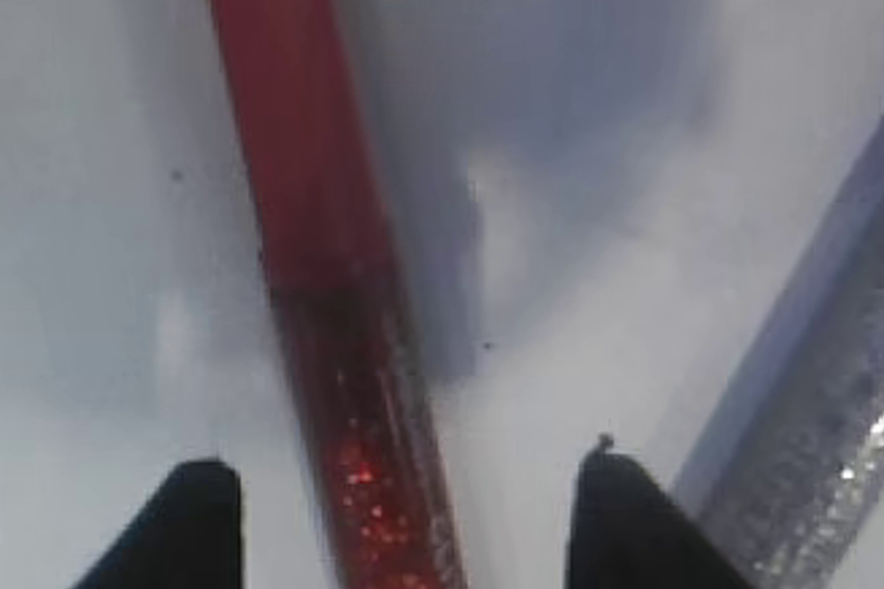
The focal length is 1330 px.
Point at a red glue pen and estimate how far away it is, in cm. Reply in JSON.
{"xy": [331, 260], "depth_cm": 13.1}
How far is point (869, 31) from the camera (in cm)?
14.0
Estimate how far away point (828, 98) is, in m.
0.142
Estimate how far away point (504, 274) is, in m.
0.144
